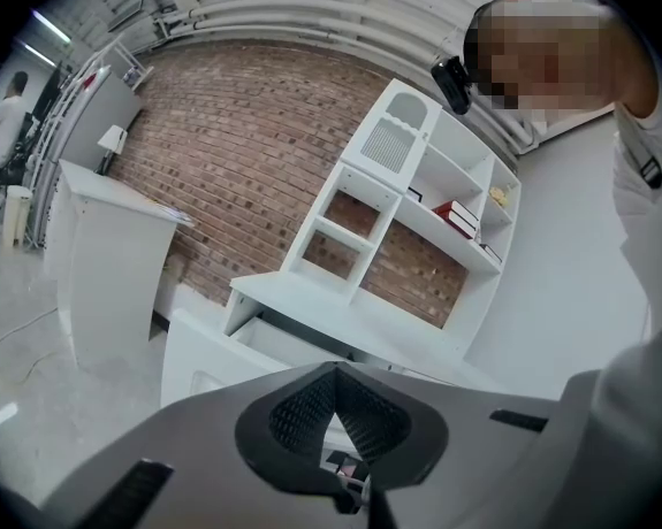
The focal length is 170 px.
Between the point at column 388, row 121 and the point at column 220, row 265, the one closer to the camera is the point at column 388, row 121.
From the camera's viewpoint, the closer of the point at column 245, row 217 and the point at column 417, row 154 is the point at column 417, row 154.
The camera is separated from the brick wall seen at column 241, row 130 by 0.928 m.
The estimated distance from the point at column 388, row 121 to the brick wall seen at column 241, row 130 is 0.917 m.
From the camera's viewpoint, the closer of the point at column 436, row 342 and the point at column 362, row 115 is the point at column 436, row 342.
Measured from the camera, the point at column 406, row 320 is 0.896 m away.
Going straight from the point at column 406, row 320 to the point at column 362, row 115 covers 1.337 m.
